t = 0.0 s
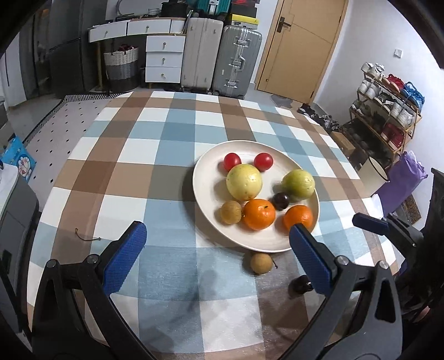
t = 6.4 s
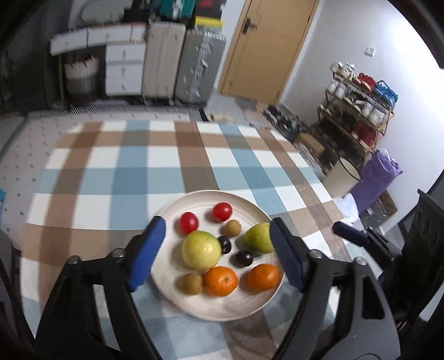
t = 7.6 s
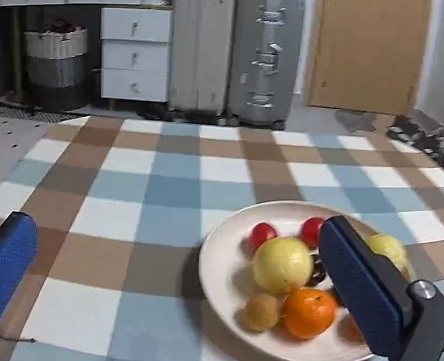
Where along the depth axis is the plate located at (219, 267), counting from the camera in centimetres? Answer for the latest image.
29.0
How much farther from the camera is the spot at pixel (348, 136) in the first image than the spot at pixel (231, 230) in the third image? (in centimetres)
100.1
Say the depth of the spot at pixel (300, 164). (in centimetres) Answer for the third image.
51.1
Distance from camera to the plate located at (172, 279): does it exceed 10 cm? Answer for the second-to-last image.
yep
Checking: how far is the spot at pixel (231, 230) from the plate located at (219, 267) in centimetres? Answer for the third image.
4.7
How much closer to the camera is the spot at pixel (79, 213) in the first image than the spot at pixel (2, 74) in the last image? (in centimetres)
171.8
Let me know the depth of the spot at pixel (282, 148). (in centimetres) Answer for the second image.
51.2
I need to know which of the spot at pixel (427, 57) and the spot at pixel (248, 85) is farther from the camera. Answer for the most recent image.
spot at pixel (427, 57)
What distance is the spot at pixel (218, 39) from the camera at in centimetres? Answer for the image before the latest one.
118.7
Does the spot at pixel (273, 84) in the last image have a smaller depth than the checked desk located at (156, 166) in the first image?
nope
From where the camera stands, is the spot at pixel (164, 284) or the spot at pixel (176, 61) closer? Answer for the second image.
spot at pixel (164, 284)
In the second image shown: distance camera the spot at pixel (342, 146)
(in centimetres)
129.0
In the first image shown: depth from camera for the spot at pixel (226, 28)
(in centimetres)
114.4
